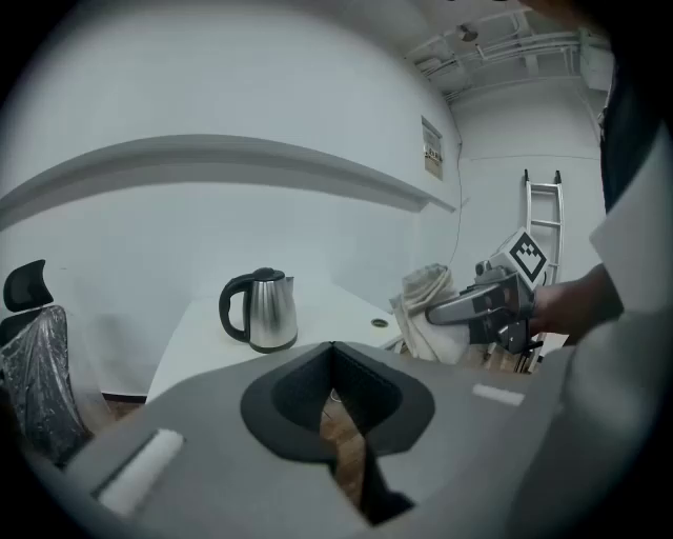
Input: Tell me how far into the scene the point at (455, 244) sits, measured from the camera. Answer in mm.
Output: approx. 1472 mm
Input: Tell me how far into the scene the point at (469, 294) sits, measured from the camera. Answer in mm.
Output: approx. 159 mm
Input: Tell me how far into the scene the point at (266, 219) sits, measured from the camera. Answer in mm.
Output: approx. 720 mm
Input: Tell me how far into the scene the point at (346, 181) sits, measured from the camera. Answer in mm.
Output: approx. 872 mm
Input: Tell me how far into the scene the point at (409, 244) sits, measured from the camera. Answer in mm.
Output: approx. 1301 mm
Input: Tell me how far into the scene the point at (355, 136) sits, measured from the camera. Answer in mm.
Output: approx. 683 mm
